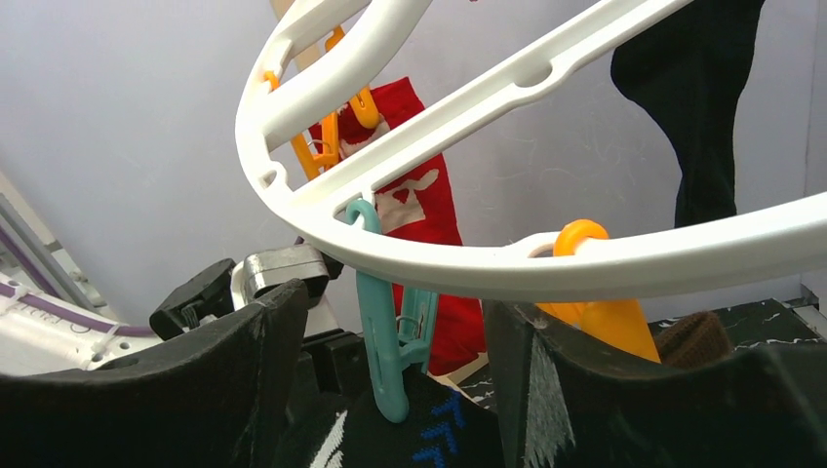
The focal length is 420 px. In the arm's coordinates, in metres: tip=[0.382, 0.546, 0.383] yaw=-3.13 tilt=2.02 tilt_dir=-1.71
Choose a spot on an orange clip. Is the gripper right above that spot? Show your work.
Orange clip: pixel (366, 111)
Where the gripper would land: (416, 350)
Error right in the image ≈ -0.005 m
Error up in the image ≈ 0.143 m
Image right, in the arm's axes = (cos(yaw), sin(yaw)) = (cos(-3.13), sin(-3.13)) = (-1.000, -0.012)
Image up, in the arm's axes = (-sin(yaw), cos(yaw)) = (0.012, -1.000)
Move = error right × image right + error up × image up = -0.005 × (-1.000, -0.012) + 0.143 × (0.012, -1.000) = (0.007, -0.143) m
New position = tip + move = (0.382, 0.546) + (0.007, -0.143) = (0.389, 0.403) m
Distance to move = √(0.007² + (-0.143)²) = 0.143 m
Lined up (within 0.02 m)? 0.143 ≥ 0.02, so no
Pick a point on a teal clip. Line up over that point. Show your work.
Teal clip: pixel (391, 356)
Where the gripper would land: (416, 350)
Error right in the image ≈ -0.007 m
Error up in the image ≈ -0.010 m
Image right, in the arm's axes = (cos(yaw), sin(yaw)) = (cos(-3.13), sin(-3.13)) = (-1.000, -0.012)
Image up, in the arm's axes = (-sin(yaw), cos(yaw)) = (0.012, -1.000)
Move = error right × image right + error up × image up = -0.007 × (-1.000, -0.012) + (-0.010) × (0.012, -1.000) = (0.007, 0.010) m
New position = tip + move = (0.382, 0.546) + (0.007, 0.010) = (0.389, 0.556) m
Distance to move = √(0.007² + 0.010²) = 0.012 m
Lined up before moving (within 0.02 m)? 0.012 < 0.02, so yes
